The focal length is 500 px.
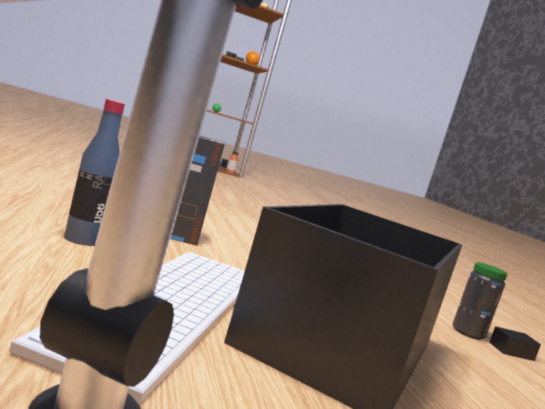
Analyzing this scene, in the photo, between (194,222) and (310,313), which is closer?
(310,313)

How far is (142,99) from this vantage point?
308 mm

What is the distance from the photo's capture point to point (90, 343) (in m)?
0.31

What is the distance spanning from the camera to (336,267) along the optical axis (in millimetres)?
530

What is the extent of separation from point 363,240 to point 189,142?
0.55m

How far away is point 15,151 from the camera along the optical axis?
4.633 feet

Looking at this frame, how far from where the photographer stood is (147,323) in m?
0.32

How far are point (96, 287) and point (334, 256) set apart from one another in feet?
0.91

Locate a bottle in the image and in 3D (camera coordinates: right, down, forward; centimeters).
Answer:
[94,178], at (-27.5, -4.0, 77.2)

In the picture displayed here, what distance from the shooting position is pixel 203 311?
62.2 centimetres

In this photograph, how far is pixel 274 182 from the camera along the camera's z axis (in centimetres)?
260.1

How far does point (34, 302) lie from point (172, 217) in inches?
12.58

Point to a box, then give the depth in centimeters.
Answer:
(514, 343), 85.1 centimeters

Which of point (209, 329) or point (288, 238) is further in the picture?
point (209, 329)

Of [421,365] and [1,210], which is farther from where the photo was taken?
[1,210]

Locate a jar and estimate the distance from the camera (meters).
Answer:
(479, 301), 0.878 meters

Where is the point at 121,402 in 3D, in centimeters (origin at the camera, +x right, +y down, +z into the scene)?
(-10.3, 13.6, 34.2)

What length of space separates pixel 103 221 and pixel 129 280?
1.65 inches

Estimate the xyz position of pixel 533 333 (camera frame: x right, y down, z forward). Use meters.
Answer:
(0.549, 0.271, 1.049)

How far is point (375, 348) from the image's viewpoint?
51.4cm
